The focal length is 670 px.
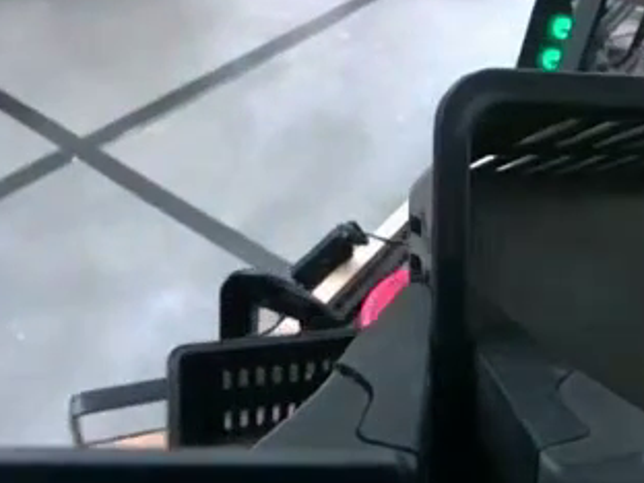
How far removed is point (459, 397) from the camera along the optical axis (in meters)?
0.09

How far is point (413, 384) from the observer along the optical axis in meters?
0.07

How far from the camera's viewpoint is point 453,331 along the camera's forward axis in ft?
0.28

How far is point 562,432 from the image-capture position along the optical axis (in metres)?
0.06

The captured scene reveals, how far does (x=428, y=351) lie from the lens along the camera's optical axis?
8.0 cm

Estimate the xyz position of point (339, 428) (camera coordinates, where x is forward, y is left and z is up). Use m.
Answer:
(0.062, -0.002, -0.017)

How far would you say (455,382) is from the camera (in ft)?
0.28

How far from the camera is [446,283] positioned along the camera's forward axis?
0.09 meters

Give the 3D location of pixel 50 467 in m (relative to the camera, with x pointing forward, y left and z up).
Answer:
(0.035, 0.013, -0.011)

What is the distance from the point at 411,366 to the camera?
0.244 ft

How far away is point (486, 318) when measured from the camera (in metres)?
0.09

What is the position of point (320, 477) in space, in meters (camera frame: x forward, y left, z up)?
(0.035, 0.000, -0.012)
